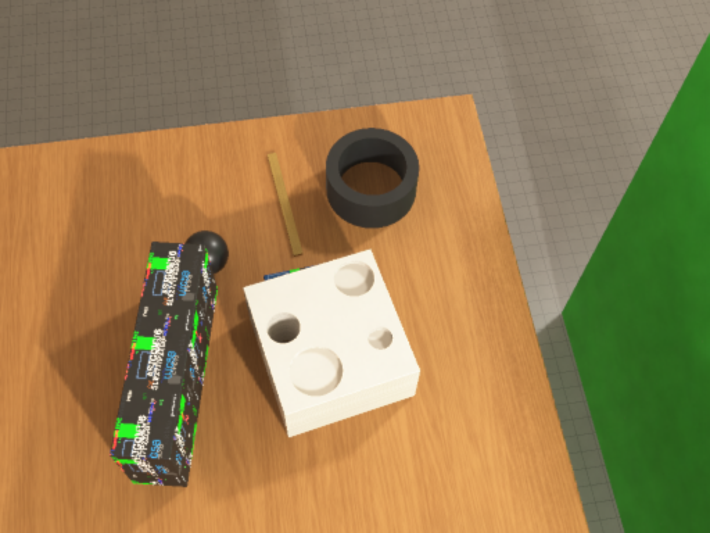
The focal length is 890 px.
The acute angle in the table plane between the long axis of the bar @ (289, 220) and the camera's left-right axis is 75°.
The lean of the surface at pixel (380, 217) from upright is 0°.
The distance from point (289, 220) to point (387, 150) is 5.4 inches.
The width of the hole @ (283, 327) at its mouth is 1.3 inches.
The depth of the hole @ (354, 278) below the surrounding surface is 0.3 inches.
